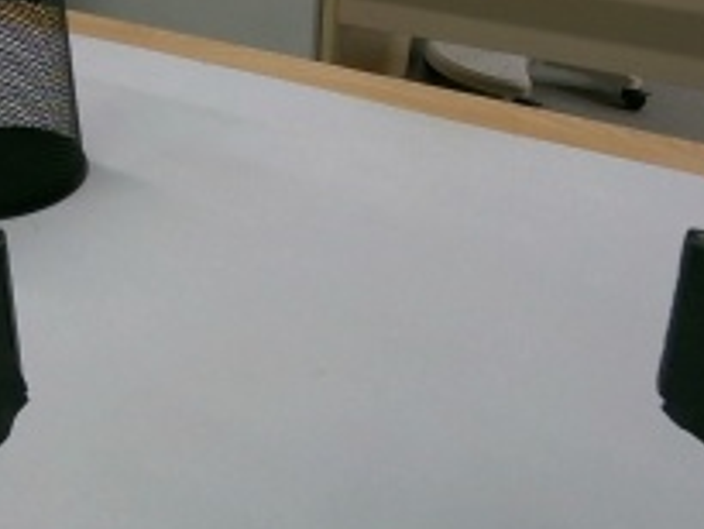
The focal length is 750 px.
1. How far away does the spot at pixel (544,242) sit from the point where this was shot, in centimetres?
I'd estimate 32.7 centimetres.
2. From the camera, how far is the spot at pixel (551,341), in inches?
I'd say 10.7 inches.
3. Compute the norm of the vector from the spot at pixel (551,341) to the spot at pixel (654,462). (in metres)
My estimate is 0.055 metres.
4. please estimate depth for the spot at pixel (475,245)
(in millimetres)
Roughly 321 millimetres.
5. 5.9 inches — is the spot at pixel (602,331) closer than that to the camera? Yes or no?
no
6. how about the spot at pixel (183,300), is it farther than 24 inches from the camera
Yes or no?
no
